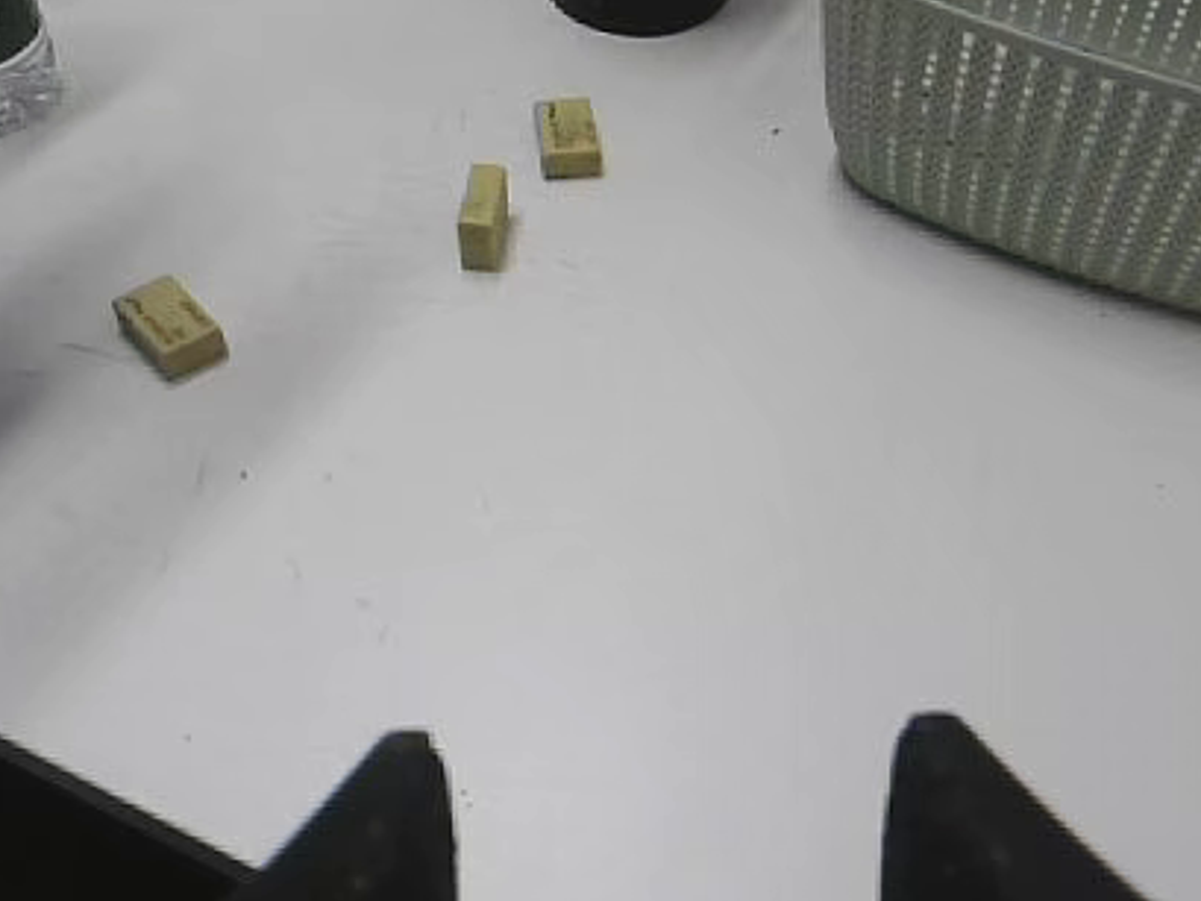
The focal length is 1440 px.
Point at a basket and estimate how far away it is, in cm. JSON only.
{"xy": [1158, 86], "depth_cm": 42.1}
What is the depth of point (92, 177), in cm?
51.1
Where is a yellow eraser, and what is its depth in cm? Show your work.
Position in the image: (171, 330)
Opposite edges: (135, 287), (204, 368)
Size in pixels = √((204 - 135)² + (368 - 287)²) = 106 px
Actual size ≈ 3.5 cm
Depth = focal length × actual size / size in pixels = 1440 × 3.5 / 106 = 47.5 cm
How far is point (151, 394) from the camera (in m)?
0.45
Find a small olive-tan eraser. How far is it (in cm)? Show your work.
Position in the image: (485, 203)
Opposite edges: (483, 165), (483, 268)
Size in pixels = 268 - 165 = 103 px
Actual size ≈ 3.5 cm
Depth = focal length × actual size / size in pixels = 1440 × 3.5 / 103 = 48.9 cm
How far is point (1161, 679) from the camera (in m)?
0.40
